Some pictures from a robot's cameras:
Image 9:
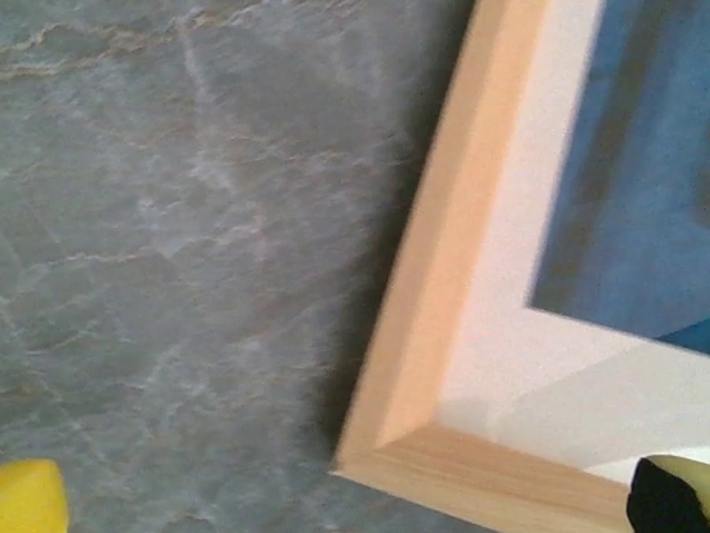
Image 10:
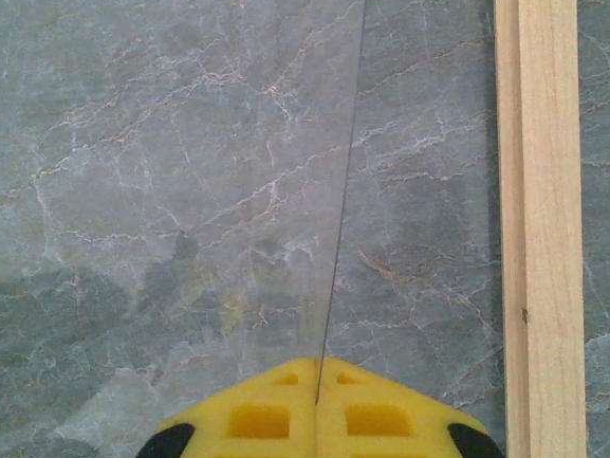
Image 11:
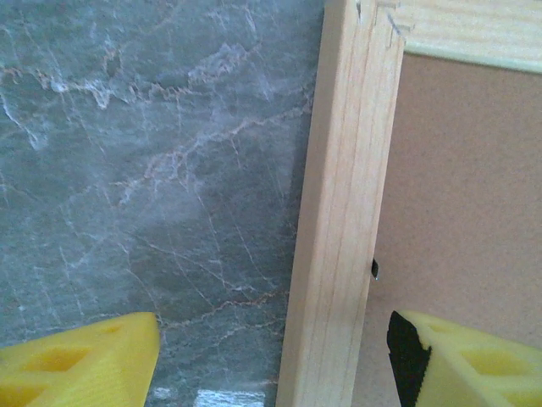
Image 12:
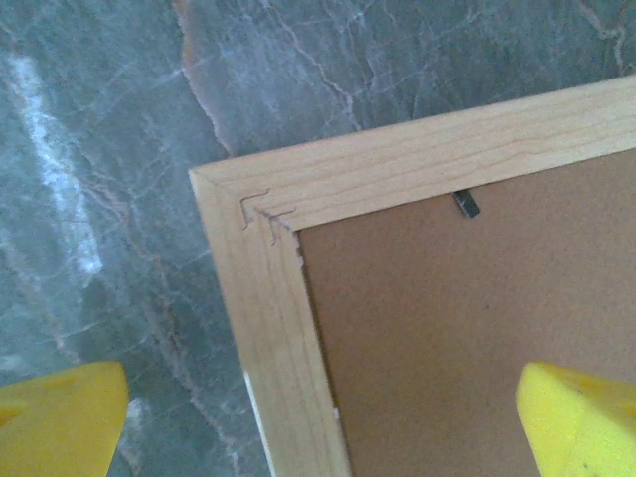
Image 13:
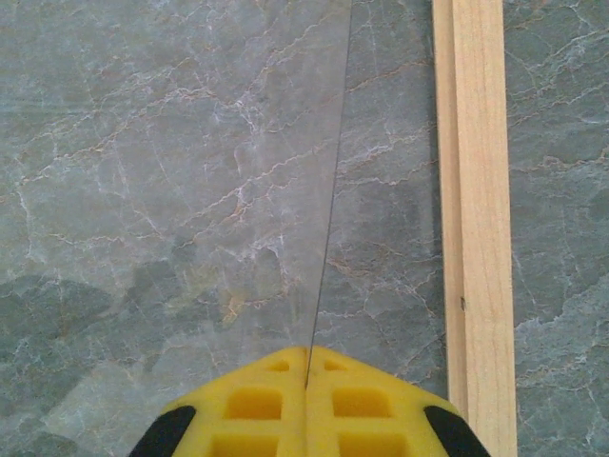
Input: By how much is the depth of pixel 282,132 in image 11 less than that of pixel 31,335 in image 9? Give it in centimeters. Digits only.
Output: 3.2
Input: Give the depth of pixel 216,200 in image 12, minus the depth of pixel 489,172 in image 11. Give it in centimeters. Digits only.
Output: -2.4
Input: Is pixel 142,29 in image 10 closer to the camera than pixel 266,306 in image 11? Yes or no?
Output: no
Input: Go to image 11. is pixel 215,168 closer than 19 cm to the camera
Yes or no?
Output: yes
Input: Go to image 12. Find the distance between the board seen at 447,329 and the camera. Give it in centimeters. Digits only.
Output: 12.3
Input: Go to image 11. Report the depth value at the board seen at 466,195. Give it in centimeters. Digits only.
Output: 12.2
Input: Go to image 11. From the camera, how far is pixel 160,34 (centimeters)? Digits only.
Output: 10.7
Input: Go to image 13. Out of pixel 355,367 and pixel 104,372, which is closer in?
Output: pixel 355,367
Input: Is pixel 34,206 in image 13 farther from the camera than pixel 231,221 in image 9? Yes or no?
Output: yes
